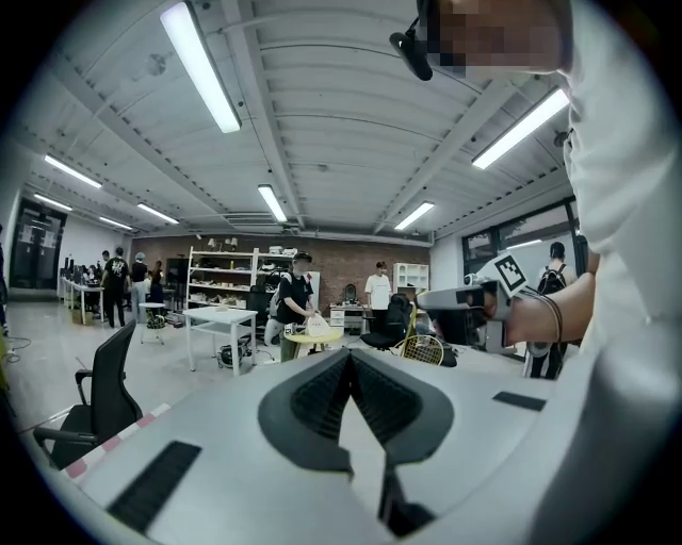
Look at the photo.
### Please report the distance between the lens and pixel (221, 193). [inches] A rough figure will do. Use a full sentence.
Pixel (221, 193) appears at a camera distance of 101 inches.

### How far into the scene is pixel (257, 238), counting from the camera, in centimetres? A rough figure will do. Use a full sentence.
The distance between the lens and pixel (257, 238) is 420 centimetres.

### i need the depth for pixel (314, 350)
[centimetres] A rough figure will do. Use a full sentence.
The depth of pixel (314, 350) is 158 centimetres.

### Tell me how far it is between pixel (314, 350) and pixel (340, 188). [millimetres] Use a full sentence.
distance from pixel (314, 350) to pixel (340, 188) is roughly 2579 millimetres

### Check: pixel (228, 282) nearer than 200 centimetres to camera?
No

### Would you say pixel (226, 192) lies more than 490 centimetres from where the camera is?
No

